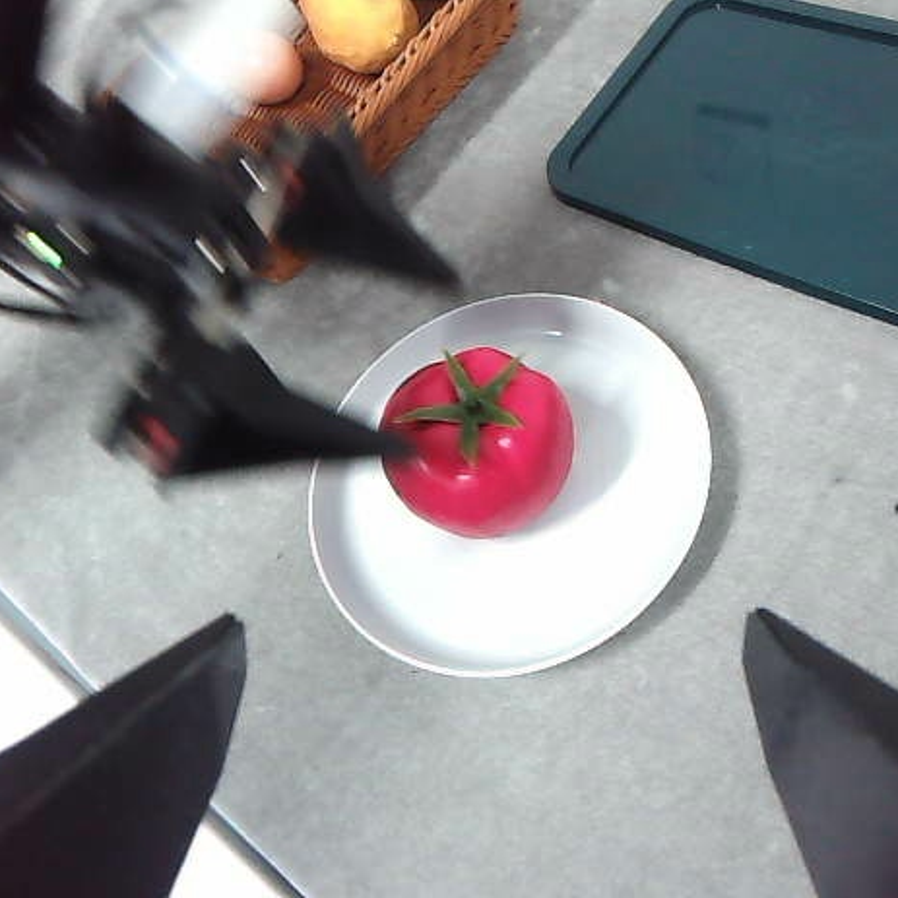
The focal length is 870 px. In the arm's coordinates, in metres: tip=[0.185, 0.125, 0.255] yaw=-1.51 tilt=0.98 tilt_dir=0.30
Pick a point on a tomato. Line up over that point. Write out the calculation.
Tomato: pixel (480, 441)
Where the gripper would land: (713, 855)
Offset right in the picture ≈ -0.060 m
Offset up in the picture ≈ 0.135 m
Picture right, in the arm's axes = (cos(yaw), sin(yaw)) = (cos(-1.51), sin(-1.51)) = (0.061, -0.998)
Picture up, in the arm's axes = (-sin(yaw), cos(yaw)) = (0.998, 0.061)
Move = offset right × picture right + offset up × picture up = -0.060 × (0.061, -0.998) + 0.135 × (0.998, 0.061) = (0.131, 0.068) m
Target = tip + move = (0.185, 0.125) + (0.131, 0.068) = (0.316, 0.193) m
Distance to move = √(0.131² + 0.068²) = 0.148 m
Lined up to begin with (within 0.02 m)? 0.148 ≥ 0.02, so no
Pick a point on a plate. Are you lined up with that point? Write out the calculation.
Plate: pixel (606, 530)
Where the gripper would land: (713, 855)
Offset right in the picture ≈ -0.027 m
Offset up in the picture ≈ 0.124 m
Picture right, in the arm's axes = (cos(yaw), sin(yaw)) = (cos(-1.51), sin(-1.51)) = (0.061, -0.998)
Picture up, in the arm's axes = (-sin(yaw), cos(yaw)) = (0.998, 0.061)
Move = offset right × picture right + offset up × picture up = -0.027 × (0.061, -0.998) + 0.124 × (0.998, 0.061) = (0.122, 0.035) m
Target = tip + move = (0.185, 0.125) + (0.122, 0.035) = (0.307, 0.160) m
Distance to move = √(0.122² + 0.035²) = 0.127 m
Lined up (within 0.02 m)? 0.127 ≥ 0.02, so no
